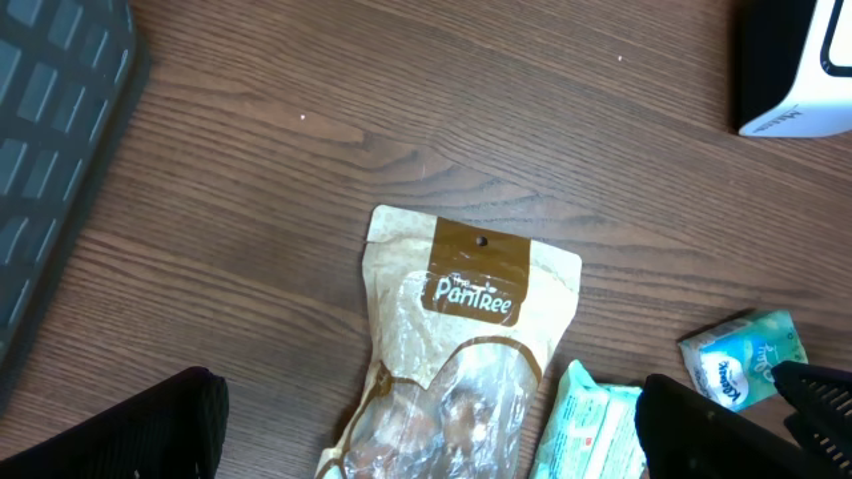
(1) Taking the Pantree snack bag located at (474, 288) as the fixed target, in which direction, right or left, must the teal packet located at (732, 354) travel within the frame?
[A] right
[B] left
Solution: B
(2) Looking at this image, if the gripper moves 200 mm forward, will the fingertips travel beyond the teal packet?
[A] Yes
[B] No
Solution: A
